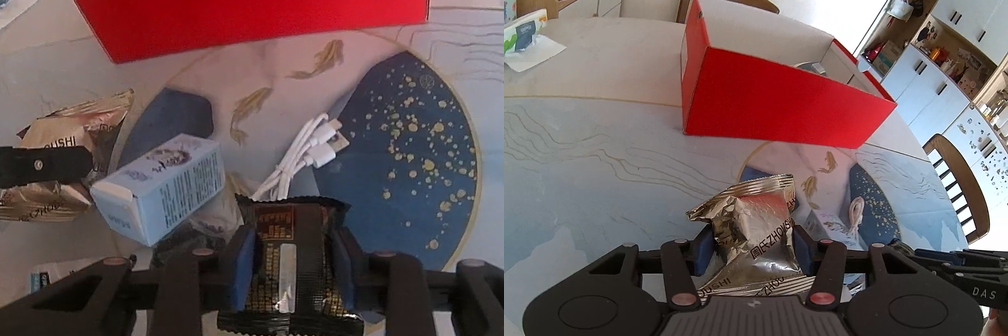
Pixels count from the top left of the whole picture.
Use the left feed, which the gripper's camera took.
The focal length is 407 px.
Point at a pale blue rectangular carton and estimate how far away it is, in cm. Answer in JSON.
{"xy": [166, 186], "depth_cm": 19.5}
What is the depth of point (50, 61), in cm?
38.5
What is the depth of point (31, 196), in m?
0.208
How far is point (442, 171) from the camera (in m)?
0.229
